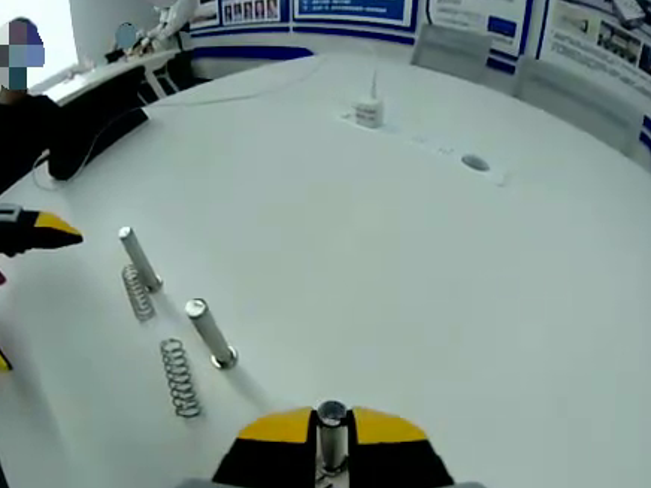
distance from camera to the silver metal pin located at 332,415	11.1 centimetres.
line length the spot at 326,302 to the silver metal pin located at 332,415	11.0 centimetres.
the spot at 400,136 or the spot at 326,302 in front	The spot at 326,302.
